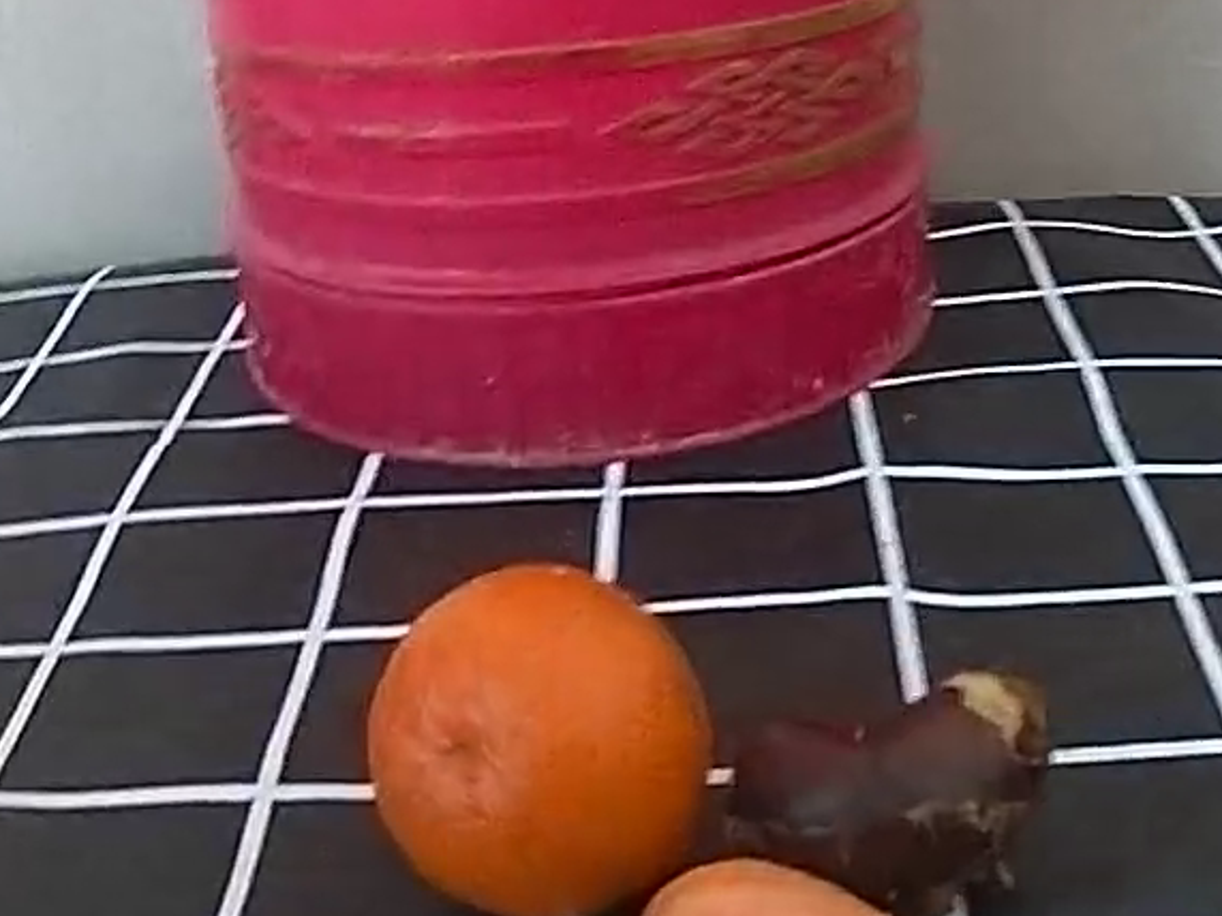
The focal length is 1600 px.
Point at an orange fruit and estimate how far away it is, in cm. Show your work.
Pixel: (544, 743)
Edge pixels: (369, 742), (709, 742)
Span in the image = 709 - 369 = 340 px
Real span ≈ 3.9 cm
Distance = focal length · real span / span in the image = 1600 · 3.9 / 340 = 18.4 cm
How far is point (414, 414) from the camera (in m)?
0.280
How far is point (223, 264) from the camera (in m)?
0.370
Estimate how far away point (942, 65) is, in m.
0.383
